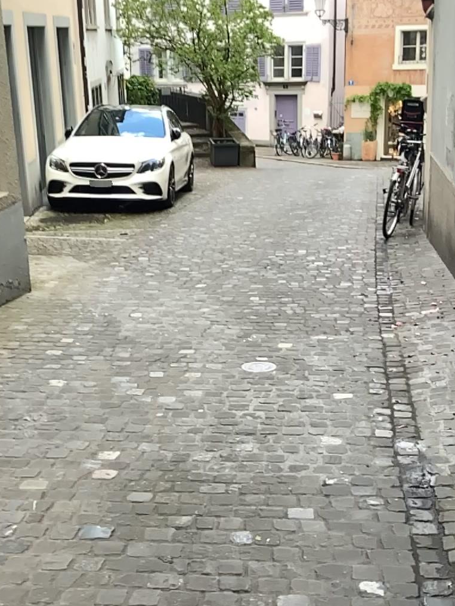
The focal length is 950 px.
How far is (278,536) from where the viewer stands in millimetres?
3195

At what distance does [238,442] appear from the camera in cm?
404

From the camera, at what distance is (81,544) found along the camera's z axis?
3.14 m

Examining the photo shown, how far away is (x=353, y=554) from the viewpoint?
121 inches

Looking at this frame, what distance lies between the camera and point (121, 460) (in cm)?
385

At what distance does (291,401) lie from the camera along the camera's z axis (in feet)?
14.9

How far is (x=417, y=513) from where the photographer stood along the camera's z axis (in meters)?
3.35
